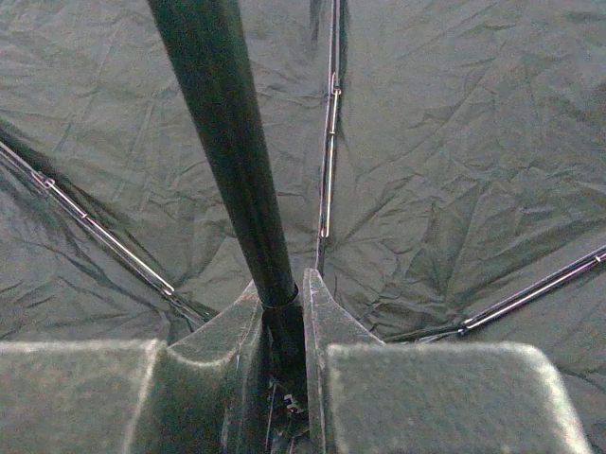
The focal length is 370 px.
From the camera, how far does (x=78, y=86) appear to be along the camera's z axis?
1.209ft

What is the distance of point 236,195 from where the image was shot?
0.231 ft

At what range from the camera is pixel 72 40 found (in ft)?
1.229

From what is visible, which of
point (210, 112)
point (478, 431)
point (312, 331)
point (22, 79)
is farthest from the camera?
point (22, 79)

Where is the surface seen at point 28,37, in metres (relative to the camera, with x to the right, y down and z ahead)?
(-0.271, -0.188, 0.360)

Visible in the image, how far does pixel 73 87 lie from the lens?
367 millimetres

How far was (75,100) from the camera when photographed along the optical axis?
0.365 meters

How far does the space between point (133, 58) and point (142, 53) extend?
0.011 meters

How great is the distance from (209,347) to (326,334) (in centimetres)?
2.5

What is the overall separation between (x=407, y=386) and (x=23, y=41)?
474 millimetres

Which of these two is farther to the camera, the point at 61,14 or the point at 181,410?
the point at 61,14

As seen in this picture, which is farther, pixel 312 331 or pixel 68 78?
pixel 68 78

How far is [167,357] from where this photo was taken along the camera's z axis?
0.040m

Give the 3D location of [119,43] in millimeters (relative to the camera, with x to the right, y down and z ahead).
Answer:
(-196, -195, 387)

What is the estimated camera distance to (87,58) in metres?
0.376

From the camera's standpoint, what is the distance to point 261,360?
0.095 metres

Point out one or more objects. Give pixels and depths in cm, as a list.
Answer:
- black shaft (227, 142): 6.2 cm
